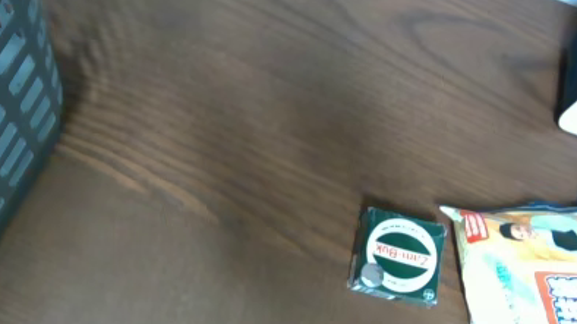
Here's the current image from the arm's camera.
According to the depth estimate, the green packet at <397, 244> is 35.9 centimetres from the camera.
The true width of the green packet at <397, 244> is 6.4 centimetres.
